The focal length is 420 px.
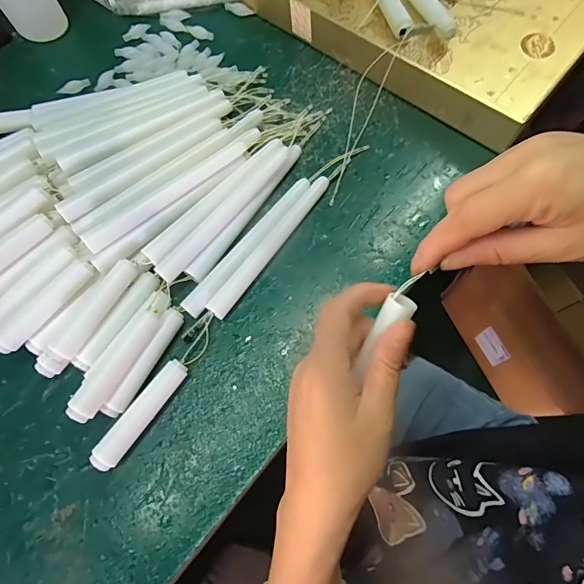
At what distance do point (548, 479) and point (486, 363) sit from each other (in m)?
0.85

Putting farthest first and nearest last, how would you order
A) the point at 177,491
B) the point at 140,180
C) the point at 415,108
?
the point at 415,108 → the point at 140,180 → the point at 177,491

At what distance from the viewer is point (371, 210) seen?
36.1 cm

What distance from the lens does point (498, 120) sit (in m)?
0.34

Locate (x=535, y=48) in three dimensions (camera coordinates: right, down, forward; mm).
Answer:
(230, -229, 396)

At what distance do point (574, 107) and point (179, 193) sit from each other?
1.13m

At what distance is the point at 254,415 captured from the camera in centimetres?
31.6

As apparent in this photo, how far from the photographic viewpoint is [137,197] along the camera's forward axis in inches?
13.49

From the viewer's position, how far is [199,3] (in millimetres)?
434

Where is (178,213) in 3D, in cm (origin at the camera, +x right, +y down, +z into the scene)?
(-9.2, -6.4, 34.3)

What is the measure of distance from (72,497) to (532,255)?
34.3cm

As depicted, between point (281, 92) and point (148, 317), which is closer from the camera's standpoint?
point (148, 317)

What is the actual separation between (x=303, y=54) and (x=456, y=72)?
14.7cm

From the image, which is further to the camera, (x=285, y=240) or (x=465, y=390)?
(x=465, y=390)

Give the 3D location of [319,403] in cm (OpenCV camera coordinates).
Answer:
(1.4, 5.8, 21.9)

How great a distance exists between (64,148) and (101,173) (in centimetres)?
3.6

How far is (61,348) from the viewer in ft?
1.01

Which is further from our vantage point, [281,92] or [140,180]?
[281,92]

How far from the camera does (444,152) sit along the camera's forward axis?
1.229 ft

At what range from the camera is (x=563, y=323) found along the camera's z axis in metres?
0.69

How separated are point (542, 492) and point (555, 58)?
0.38 meters

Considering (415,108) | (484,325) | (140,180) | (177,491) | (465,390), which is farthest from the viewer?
(484,325)

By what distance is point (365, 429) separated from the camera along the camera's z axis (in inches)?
8.50
